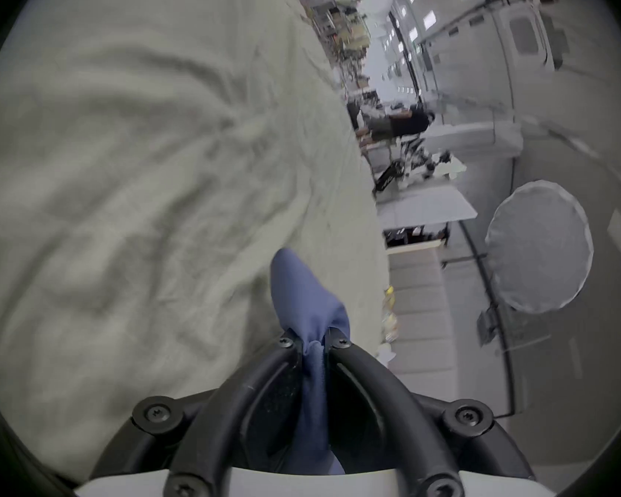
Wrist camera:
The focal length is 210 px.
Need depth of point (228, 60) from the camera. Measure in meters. 0.147 metres
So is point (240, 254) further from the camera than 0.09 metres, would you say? Yep
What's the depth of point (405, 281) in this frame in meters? 1.147 metres
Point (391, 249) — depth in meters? 1.370 metres
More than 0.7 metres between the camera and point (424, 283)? Yep
